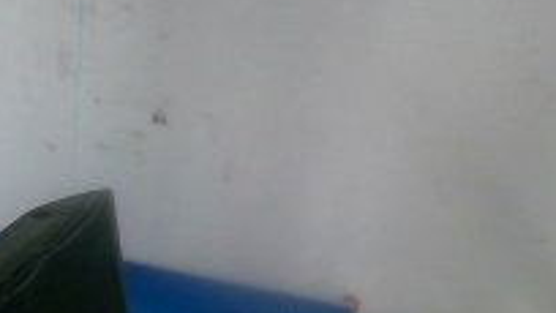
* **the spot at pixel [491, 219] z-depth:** 285 mm
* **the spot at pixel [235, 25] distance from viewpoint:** 272 mm
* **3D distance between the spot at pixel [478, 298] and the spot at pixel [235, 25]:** 183 mm
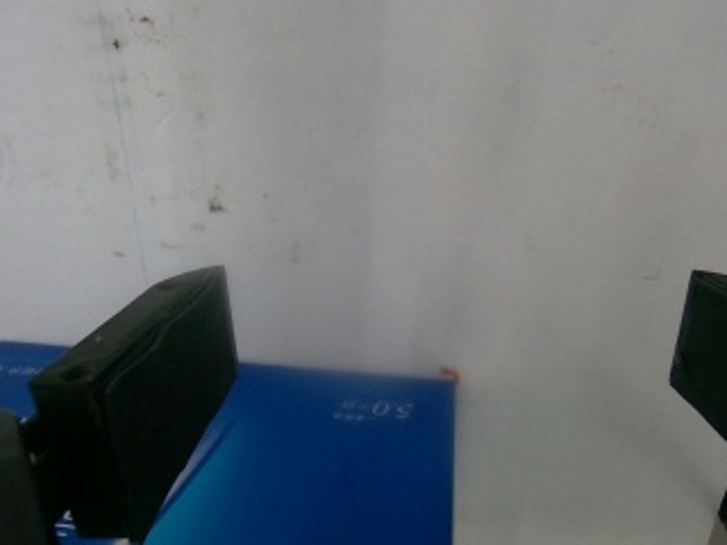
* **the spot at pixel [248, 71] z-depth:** 206 mm
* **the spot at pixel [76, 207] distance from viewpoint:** 243 mm
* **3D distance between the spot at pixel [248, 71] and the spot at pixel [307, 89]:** 25 mm
